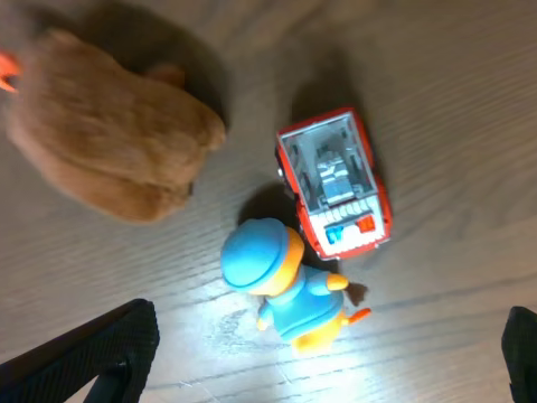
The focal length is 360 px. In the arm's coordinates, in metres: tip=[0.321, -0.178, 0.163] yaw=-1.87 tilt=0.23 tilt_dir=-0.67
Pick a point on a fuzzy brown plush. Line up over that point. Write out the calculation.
Fuzzy brown plush: at (115, 133)
Going straight down, the gripper lands at: (309, 224)
Error right in the picture ≈ -0.093 m
Error up in the picture ≈ 0.049 m
Picture right, in the arm's axes = (cos(yaw), sin(yaw)) = (cos(-1.87), sin(-1.87)) = (-0.295, -0.956)
Picture up, in the arm's axes = (-sin(yaw), cos(yaw)) = (0.956, -0.295)
Move = error right * picture right + error up * picture up = -0.093 * (-0.295, -0.956) + 0.049 * (0.956, -0.295) = (0.074, 0.074) m
Goal = tip + move = (0.321, -0.178) + (0.074, 0.074) = (0.395, -0.104) m
Length of the move = sqrt(0.074^2 + 0.074^2) = 0.105 m
Already lined up (within 0.02 m)? 0.105 >= 0.02, so no
